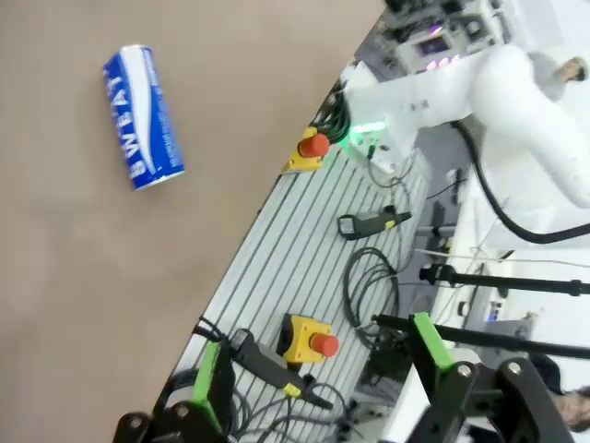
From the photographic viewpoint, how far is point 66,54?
0.244 m

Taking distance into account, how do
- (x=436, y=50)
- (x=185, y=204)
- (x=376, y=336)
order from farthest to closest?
1. (x=436, y=50)
2. (x=376, y=336)
3. (x=185, y=204)

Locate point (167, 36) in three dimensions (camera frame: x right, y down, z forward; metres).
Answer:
(-0.146, -0.216, 0.316)

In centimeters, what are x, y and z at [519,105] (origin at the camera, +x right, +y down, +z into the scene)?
(34.0, -18.5, 40.5)

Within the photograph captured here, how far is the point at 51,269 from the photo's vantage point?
0.248m

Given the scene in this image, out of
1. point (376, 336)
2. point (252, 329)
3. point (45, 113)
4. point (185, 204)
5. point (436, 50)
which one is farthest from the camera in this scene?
point (436, 50)

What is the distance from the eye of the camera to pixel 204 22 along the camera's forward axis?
0.345m

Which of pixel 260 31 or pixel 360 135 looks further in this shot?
pixel 360 135

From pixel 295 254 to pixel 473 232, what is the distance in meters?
0.592

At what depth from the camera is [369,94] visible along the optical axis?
2.167 ft

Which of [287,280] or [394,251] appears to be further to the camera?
[394,251]

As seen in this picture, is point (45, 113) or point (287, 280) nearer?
point (45, 113)

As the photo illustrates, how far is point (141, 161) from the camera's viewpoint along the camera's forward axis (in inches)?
10.46

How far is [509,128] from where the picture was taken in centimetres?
44.0

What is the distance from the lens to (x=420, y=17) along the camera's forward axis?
6.297 feet

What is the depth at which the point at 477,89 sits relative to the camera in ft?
1.453

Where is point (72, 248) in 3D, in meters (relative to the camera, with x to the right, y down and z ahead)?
(-0.209, 0.020, 0.262)

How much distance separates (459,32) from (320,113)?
2011 millimetres

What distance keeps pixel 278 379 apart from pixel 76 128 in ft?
1.560

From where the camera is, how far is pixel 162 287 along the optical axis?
323 millimetres

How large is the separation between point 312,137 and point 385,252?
0.388 m

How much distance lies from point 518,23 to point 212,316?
7.124 feet

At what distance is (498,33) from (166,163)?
83.66 inches
